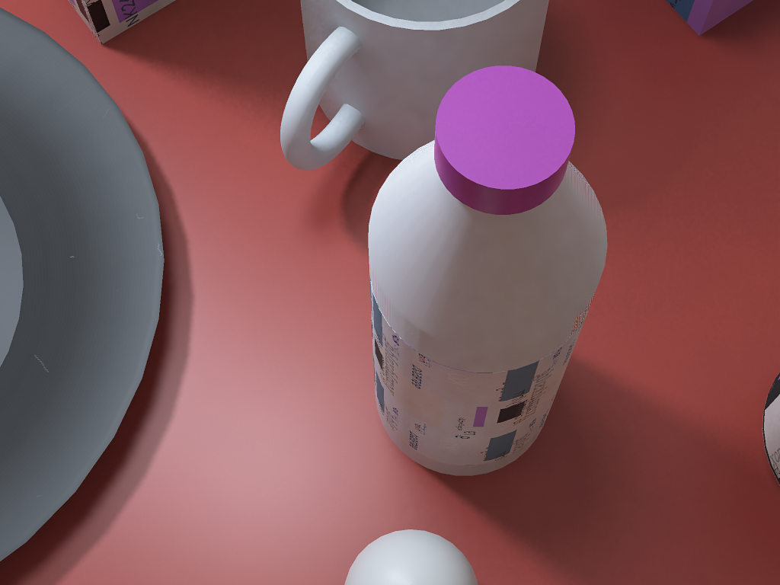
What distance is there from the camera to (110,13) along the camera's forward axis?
1.656 ft

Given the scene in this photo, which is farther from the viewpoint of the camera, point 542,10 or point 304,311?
point 304,311

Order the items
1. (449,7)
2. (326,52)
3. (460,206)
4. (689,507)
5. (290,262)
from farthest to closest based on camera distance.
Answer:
(449,7)
(290,262)
(689,507)
(326,52)
(460,206)

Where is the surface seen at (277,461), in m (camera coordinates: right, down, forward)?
(-0.039, 0.058, 0.458)

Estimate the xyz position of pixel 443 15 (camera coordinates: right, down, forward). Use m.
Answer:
(0.021, -0.107, 0.518)

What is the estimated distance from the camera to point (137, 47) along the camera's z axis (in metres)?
0.518

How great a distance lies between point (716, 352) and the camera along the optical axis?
47.2 centimetres

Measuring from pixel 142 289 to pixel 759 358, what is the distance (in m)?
0.218

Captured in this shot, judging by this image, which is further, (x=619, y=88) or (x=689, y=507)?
(x=619, y=88)

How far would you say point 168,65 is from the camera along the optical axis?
51.5cm

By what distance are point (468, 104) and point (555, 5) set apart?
9.87 inches

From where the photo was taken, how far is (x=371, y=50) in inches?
17.07

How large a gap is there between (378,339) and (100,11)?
19.8cm

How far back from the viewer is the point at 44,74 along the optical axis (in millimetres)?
494

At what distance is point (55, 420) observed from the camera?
45.0 cm

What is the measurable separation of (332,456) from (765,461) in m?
0.149

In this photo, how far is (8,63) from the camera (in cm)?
49.8
